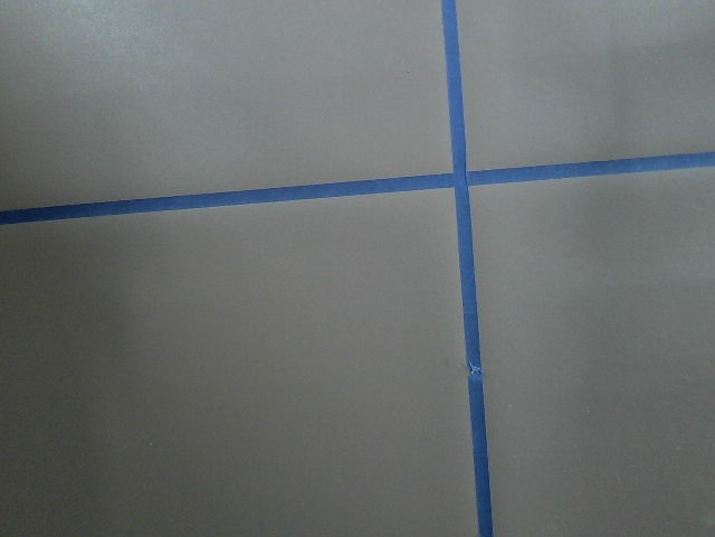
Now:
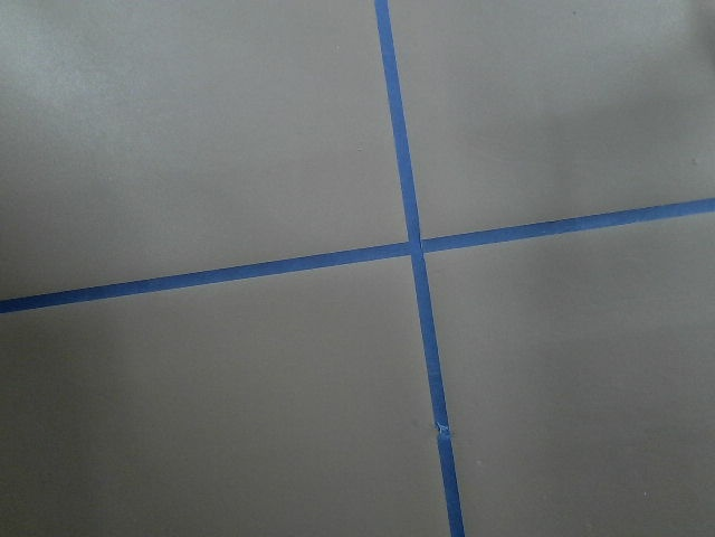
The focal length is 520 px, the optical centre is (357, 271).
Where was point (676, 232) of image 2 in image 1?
out of view
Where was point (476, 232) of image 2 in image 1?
[525, 167]
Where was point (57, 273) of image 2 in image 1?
[79, 184]
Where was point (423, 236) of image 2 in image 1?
[469, 168]
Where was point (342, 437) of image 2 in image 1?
[369, 373]
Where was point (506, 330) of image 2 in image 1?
[549, 272]
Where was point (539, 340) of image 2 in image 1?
[582, 285]
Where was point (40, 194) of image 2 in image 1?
[64, 98]
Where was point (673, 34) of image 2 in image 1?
out of view
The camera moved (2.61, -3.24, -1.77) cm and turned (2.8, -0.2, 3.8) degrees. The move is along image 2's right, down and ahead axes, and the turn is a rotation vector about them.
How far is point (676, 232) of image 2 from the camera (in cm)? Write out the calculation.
In image 1: out of view, so can't triangulate
Depth by eye ≈ 36.4 cm
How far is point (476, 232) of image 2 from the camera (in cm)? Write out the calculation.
In image 1: (525, 167)
Lens distortion: small
With the camera's turn undone = (525, 167) rotated by (-2.8, 0.2, -3.8) degrees = (519, 182)
Disparity in y = 182 - 232 = -50 px
Pixels from centre = 182 - 271 = -89 px
Depth = (focal length × move down - pixels from centre × move ahead) / disparity = (520 × (-3.24) - (-89) × (-1.77)) / (-50) = (-1684.8 - 157.53) / (-50) = -1842.33 / (-50) = 36.8 cm
